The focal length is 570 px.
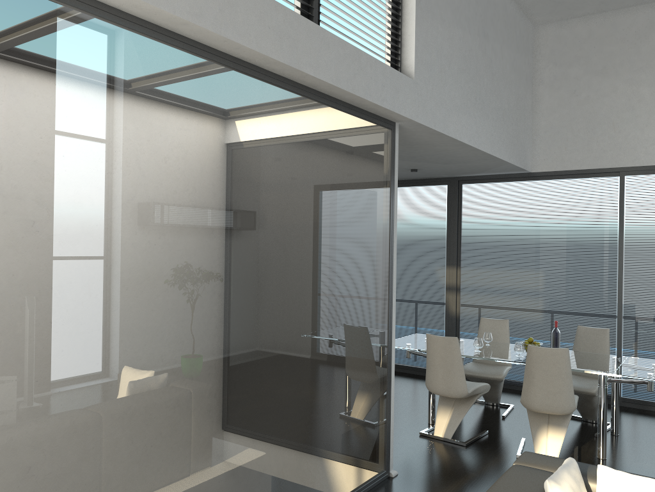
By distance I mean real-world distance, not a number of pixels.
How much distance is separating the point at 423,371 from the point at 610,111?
13.1ft

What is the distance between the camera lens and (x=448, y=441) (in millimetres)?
5118

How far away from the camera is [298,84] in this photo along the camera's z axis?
10.9 ft

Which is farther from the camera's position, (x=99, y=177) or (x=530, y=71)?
(x=530, y=71)

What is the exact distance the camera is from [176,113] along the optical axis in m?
2.58

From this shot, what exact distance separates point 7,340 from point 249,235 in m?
1.30

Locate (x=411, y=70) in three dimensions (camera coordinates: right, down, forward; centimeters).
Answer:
(63, -132, 426)

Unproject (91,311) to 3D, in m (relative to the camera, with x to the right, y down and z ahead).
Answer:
(-0.93, 0.26, 2.24)

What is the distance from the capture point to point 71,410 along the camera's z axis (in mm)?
2176

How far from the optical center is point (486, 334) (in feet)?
19.5

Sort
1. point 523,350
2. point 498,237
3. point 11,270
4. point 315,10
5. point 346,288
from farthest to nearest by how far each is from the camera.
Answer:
point 498,237 → point 523,350 → point 346,288 → point 315,10 → point 11,270

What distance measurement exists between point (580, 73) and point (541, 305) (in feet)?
9.19

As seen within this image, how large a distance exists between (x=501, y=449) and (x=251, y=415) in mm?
2858

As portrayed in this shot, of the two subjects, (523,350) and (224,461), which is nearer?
(224,461)

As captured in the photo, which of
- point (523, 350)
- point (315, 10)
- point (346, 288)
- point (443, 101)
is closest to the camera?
point (315, 10)

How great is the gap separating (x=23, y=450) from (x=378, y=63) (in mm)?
2999

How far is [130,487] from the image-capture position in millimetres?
2400

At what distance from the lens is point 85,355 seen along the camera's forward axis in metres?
2.22

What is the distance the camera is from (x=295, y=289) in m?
3.33

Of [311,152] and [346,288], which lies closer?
[311,152]

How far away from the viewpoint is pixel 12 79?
1.98m

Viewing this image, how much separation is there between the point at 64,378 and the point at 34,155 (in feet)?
2.75

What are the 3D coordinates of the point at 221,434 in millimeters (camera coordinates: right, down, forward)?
(-531, 945, 2846)
